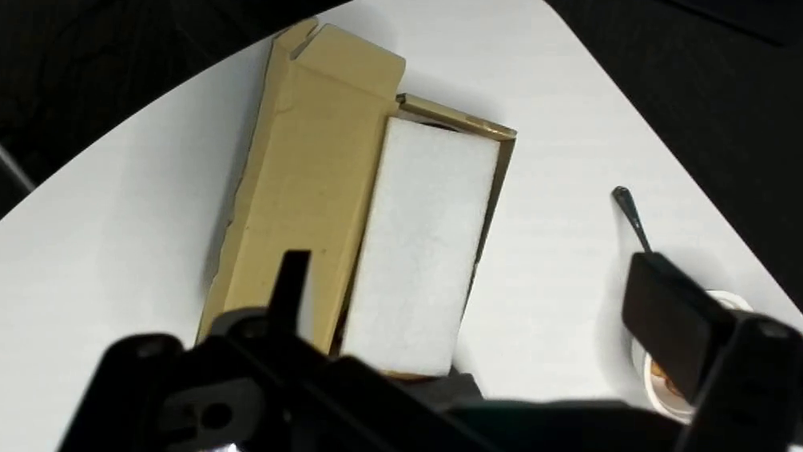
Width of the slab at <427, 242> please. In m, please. I'd put it at 0.112 m.
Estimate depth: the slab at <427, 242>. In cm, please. Around 54.1 cm.
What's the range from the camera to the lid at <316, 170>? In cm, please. Looks like 49.4 cm.
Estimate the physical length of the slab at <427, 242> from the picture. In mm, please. around 228 mm
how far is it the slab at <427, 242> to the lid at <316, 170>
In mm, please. It's about 127 mm.
